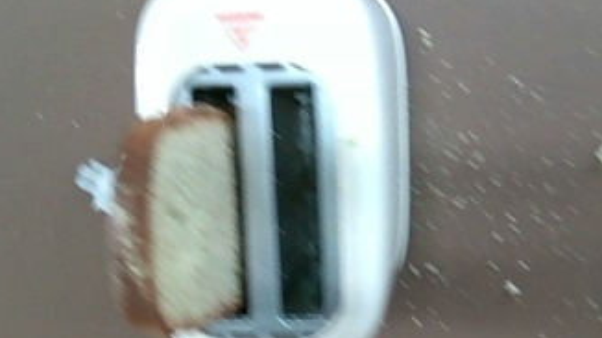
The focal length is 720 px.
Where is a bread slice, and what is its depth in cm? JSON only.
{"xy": [176, 213], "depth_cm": 32.1}
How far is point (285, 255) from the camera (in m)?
0.389
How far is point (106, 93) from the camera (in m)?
0.543
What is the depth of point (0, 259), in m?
0.576
